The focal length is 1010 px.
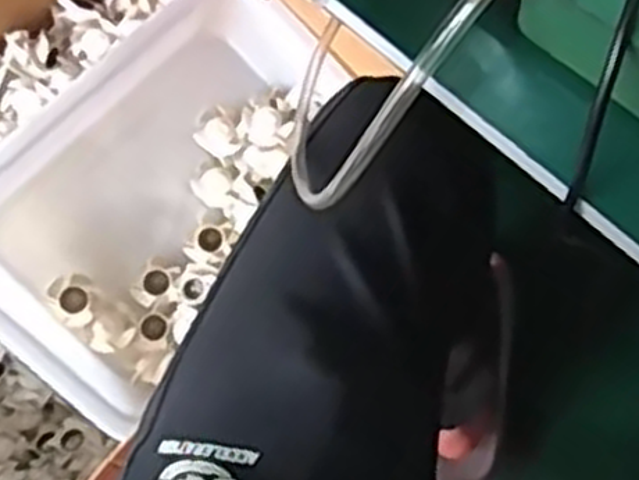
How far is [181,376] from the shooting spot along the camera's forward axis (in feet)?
2.02

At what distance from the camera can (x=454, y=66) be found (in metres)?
0.45

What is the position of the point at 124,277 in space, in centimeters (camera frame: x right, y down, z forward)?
(-16.9, 3.2, 93.6)

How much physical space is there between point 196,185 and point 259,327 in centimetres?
36.9

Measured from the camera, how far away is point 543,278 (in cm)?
110.3

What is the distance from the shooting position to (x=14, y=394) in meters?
0.99

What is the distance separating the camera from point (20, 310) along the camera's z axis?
0.90 m

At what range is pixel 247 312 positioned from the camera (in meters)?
0.61

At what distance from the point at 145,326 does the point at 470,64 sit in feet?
1.83

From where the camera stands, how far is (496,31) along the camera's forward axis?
435mm

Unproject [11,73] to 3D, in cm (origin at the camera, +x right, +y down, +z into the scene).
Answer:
(-28.0, -15.6, 98.5)

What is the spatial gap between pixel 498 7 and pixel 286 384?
0.26 metres

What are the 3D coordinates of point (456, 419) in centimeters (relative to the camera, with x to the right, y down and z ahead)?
(12.6, 16.4, 92.7)

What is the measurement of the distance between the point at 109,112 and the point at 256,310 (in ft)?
1.27

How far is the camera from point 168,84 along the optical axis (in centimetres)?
93.8

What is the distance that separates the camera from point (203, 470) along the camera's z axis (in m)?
0.58

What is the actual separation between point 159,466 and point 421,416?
15.5 centimetres

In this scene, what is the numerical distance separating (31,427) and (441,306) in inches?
20.90
